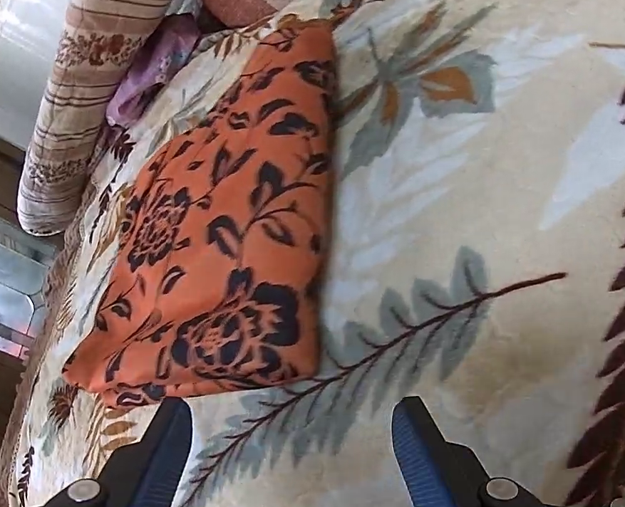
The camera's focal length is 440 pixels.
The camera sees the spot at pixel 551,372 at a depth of 12.7 cm.
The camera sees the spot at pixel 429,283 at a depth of 18.4 cm.
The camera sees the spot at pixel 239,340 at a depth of 18.5 cm.
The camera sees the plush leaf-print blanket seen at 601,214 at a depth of 14.1 cm.
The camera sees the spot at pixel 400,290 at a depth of 19.4 cm.
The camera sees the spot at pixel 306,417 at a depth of 19.0 cm.
